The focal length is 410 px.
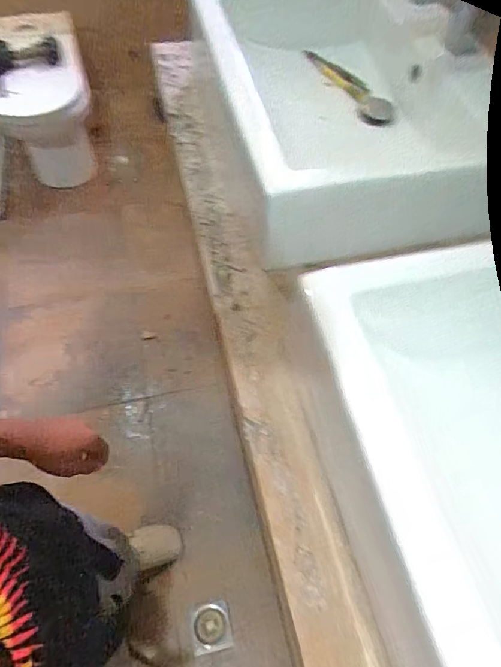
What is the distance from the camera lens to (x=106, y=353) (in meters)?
1.515

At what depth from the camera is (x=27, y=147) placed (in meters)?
2.095

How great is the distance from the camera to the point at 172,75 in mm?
958

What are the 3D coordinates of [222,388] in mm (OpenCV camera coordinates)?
(-98, 195, 1436)

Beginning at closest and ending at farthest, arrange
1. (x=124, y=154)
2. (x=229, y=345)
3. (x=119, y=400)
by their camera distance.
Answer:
(x=229, y=345)
(x=119, y=400)
(x=124, y=154)

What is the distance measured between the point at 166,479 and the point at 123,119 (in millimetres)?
1586

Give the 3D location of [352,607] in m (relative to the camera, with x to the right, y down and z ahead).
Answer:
(0.106, 0.286, 0.426)

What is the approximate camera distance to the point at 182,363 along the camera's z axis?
4.887 feet

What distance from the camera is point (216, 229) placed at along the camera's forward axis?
2.261ft

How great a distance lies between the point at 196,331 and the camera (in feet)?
5.102

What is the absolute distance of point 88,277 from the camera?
5.570ft

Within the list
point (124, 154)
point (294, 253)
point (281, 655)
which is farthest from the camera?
point (124, 154)

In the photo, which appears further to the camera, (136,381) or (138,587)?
(136,381)

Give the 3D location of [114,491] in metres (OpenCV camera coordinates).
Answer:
(-0.393, 0.459, 1.183)

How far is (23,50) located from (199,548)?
2.137 metres

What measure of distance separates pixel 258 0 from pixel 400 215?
595 millimetres

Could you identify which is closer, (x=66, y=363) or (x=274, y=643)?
(x=274, y=643)

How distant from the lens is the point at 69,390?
1.436m

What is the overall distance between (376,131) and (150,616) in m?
1.284

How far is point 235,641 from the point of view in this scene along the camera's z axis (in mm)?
1073

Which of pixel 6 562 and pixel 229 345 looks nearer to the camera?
pixel 6 562

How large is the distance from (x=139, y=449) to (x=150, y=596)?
413 mm

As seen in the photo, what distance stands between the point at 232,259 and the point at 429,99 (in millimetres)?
485
